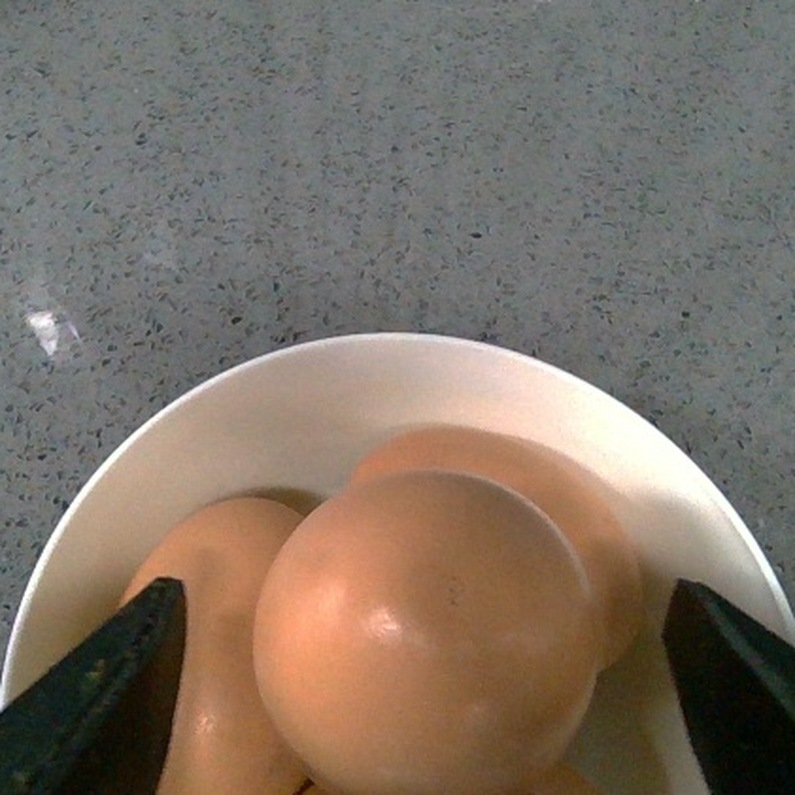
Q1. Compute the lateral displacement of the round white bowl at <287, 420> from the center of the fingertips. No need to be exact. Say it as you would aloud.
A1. twenty millimetres to the left

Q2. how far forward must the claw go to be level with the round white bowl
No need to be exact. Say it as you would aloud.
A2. forty-four millimetres

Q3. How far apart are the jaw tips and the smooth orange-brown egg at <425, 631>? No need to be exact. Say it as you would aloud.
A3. twenty-one millimetres

